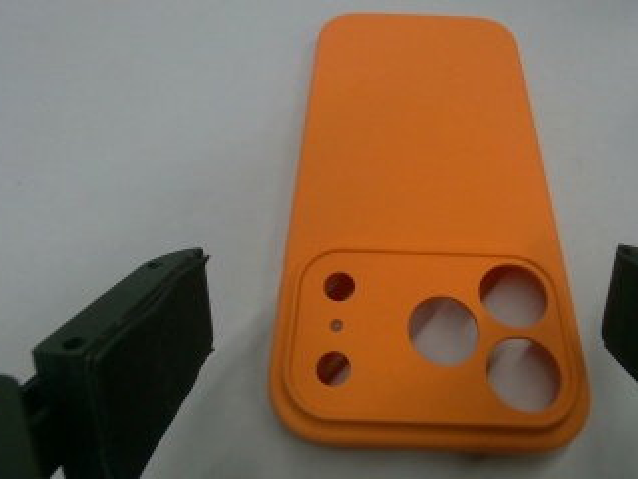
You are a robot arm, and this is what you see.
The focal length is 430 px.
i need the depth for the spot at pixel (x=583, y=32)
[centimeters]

17.7

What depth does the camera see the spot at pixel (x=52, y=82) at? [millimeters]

178

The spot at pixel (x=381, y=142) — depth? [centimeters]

13.7

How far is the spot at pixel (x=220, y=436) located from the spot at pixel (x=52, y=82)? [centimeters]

15.2

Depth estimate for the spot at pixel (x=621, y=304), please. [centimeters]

8.2

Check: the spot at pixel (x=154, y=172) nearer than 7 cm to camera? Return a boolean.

False

